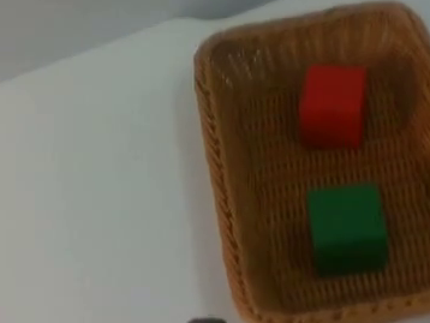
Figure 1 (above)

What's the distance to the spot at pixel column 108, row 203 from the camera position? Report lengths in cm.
62.6

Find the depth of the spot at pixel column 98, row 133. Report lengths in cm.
67.6

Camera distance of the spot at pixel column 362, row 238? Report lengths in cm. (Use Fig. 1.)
50.0

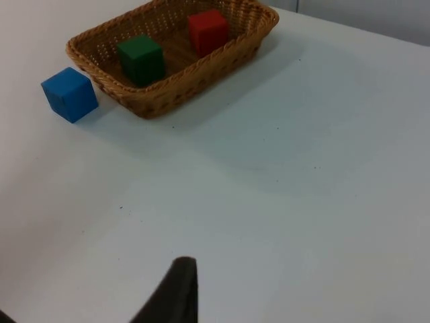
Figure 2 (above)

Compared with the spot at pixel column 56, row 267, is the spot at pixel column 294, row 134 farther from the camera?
yes

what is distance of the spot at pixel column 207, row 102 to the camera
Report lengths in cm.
60.5

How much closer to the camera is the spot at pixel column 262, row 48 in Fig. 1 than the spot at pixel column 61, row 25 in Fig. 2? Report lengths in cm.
12.1

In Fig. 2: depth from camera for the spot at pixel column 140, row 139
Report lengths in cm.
56.1

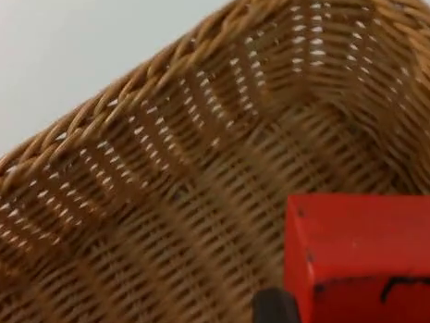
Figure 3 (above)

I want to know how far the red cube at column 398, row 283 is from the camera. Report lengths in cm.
9.7

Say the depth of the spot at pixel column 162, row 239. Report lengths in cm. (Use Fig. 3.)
26.0

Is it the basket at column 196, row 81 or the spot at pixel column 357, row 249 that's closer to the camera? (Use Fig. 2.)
spot at pixel column 357, row 249

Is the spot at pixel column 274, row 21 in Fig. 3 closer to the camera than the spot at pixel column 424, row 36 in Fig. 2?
yes

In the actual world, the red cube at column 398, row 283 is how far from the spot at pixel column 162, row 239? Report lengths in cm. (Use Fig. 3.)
17.3

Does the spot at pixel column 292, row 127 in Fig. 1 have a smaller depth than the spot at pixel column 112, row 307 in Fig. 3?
no

